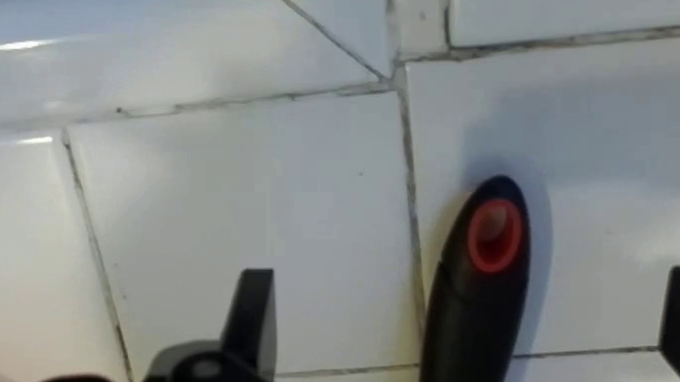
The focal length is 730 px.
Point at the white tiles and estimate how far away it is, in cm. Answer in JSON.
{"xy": [243, 219], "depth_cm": 24.6}
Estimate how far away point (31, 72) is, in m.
0.230
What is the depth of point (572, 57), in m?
0.219
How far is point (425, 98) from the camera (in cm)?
22.5
